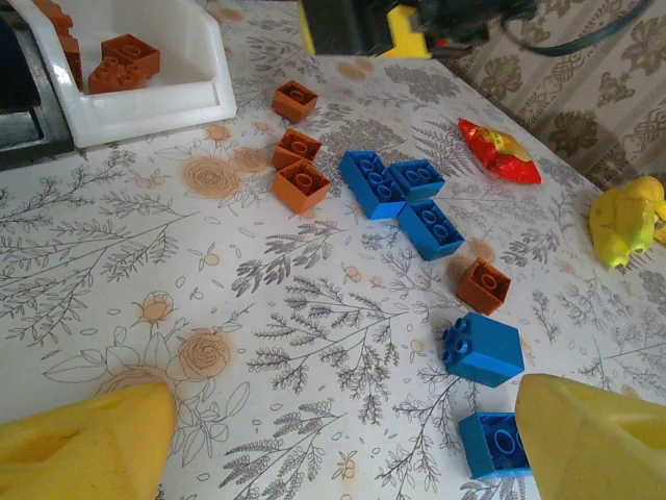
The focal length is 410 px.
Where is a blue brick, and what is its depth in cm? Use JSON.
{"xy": [431, 231], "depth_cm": 33.4}
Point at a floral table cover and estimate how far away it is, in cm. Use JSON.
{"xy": [156, 265], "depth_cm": 24.6}
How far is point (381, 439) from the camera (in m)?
0.23
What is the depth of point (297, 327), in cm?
25.3
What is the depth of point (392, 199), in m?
0.35
